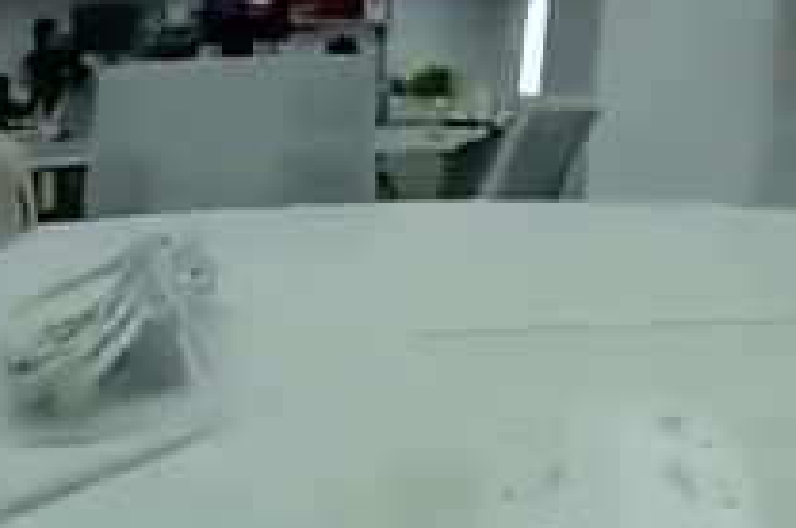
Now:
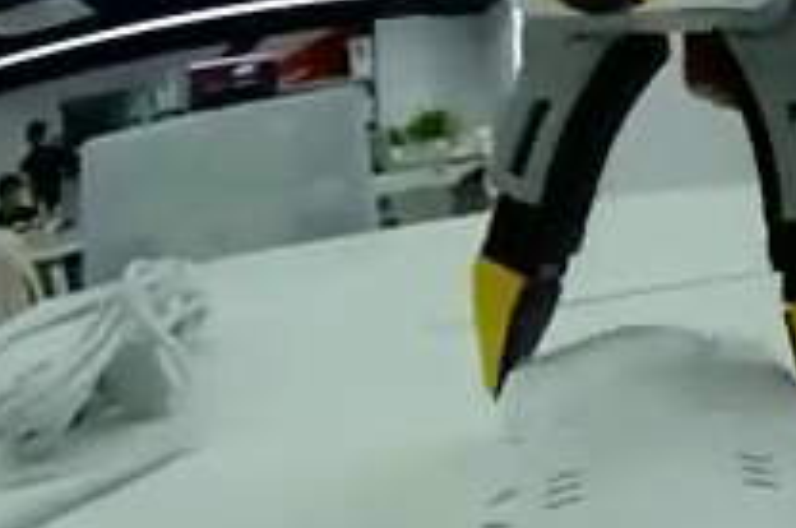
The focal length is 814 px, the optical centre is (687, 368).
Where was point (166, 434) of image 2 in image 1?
[183, 410]
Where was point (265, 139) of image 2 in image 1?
[279, 89]
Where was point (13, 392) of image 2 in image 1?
[42, 357]
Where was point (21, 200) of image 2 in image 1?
[17, 96]
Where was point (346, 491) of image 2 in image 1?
[354, 500]
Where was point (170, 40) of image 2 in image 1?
out of view
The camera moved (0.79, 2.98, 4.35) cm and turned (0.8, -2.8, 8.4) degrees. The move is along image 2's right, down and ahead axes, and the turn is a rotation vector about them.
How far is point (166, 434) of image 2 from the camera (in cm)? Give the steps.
In image 1: (183, 410)
Lens distortion: too large to triangulate
Estimated depth ≈ 29.3 cm
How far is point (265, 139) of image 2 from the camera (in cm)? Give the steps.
In image 1: (279, 89)
Lens distortion: too large to triangulate
Estimated depth ≈ 101.9 cm
